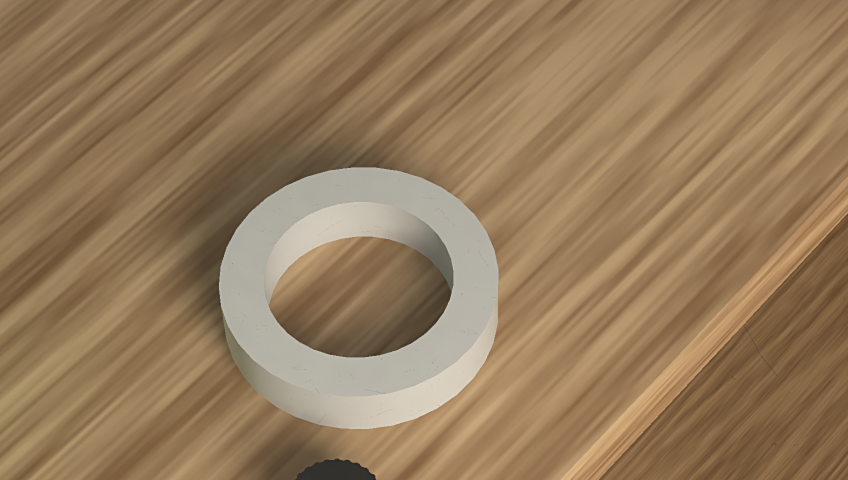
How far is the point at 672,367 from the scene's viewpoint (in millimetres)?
926

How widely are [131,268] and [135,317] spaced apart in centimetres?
2.5

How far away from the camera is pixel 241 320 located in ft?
2.996

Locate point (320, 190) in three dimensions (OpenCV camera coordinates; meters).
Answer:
(-0.043, -0.020, 0.950)

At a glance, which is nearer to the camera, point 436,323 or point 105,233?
point 436,323

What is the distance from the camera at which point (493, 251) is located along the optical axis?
93.0cm

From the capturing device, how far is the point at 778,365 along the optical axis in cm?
168.0

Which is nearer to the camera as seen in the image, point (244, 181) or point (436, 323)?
point (436, 323)

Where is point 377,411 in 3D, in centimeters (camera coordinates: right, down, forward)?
(-1.8, 6.7, 90.1)

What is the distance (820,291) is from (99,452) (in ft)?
3.003

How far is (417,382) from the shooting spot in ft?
2.935

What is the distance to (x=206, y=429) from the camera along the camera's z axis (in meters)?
0.912

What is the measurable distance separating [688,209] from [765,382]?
0.724 m

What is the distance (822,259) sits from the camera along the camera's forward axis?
1735mm

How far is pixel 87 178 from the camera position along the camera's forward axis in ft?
3.237

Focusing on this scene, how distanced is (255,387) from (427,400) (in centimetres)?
7.0

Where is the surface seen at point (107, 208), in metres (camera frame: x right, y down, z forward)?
(-0.134, -0.013, 0.977)

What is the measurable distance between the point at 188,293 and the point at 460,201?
118 millimetres

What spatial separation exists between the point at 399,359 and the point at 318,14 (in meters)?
0.206

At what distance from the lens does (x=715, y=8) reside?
1036 millimetres
